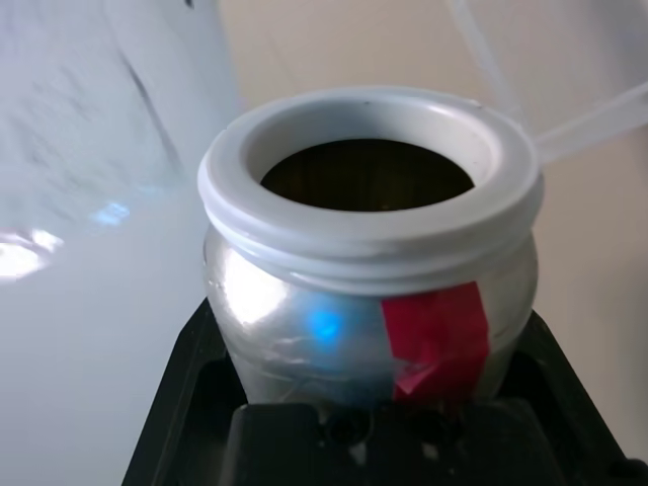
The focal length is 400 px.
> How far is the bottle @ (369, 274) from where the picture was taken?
The depth of the bottle @ (369, 274) is 5.8 centimeters.
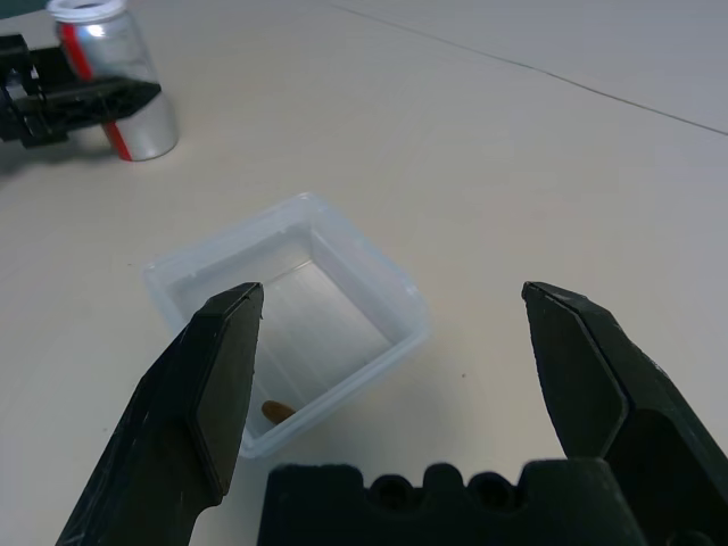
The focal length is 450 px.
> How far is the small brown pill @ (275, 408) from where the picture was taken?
The depth of the small brown pill @ (275, 408) is 21.9 centimeters.
